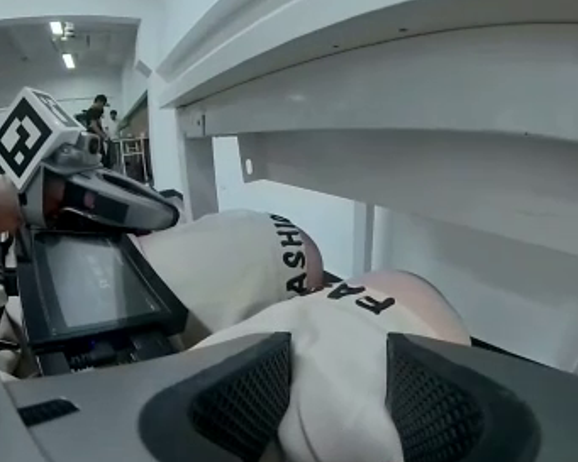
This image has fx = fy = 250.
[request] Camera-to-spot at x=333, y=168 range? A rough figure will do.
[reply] 0.2 m
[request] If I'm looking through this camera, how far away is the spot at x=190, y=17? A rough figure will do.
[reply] 1.5 m
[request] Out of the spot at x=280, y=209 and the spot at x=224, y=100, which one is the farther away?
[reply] The spot at x=280, y=209
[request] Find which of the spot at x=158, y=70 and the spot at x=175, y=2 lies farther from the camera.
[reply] The spot at x=158, y=70
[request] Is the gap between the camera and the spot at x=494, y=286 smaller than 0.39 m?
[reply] No
